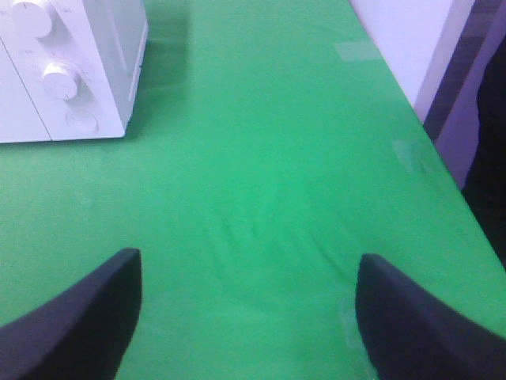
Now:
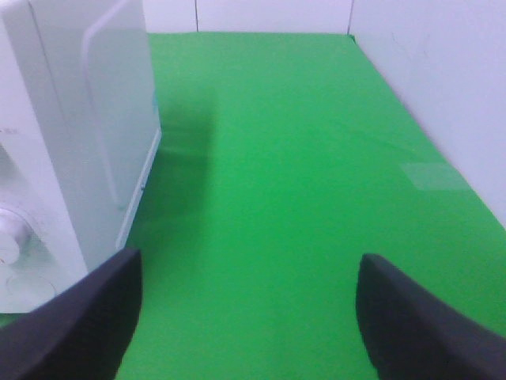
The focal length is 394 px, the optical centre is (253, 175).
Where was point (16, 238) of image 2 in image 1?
[75, 80]
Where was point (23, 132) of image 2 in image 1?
[74, 12]
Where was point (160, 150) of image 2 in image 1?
[148, 40]
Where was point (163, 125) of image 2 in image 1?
[149, 20]
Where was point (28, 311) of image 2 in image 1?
[81, 138]
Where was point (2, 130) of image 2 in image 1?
[62, 10]
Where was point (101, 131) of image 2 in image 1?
[112, 16]
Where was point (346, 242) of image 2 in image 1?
[287, 97]
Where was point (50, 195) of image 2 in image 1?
[91, 54]
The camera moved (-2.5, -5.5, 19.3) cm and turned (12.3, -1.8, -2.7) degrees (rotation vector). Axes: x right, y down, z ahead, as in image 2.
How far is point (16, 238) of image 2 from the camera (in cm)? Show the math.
Same point in image 1: (75, 80)
Lens distortion: small
Corrected for the turn = (75, 80) rotated by (-12.3, 1.8, 2.7) degrees = (97, 159)
Disparity in x = 97 - 16 = 81 px
Pixels from centre = 97 - 253 = -156 px
Depth = (focal length × move right - pixels from centre × move ahead) / disparity = (394 × (-2.5) - (-156) × 19.3) / 81 = (-985 - (-3010.8)) / 81 = 2025.8 / 81 = 25.0 cm
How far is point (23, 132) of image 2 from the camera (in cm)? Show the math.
Same point in image 1: (74, 12)
Lens distortion: small
Corrected for the turn = (74, 12) rotated by (-12.3, 1.8, 2.7) degrees = (105, 99)
Disparity in x = 105 - 23 = 82 px
Pixels from centre = 105 - 253 = -148 px
Depth = (focal length × move right - pixels from centre × move ahead) / disparity = (394 × (-2.5) - (-148) × 19.3) / 82 = (-985 - (-2856.4)) / 82 = 1871.4 / 82 = 22.8 cm
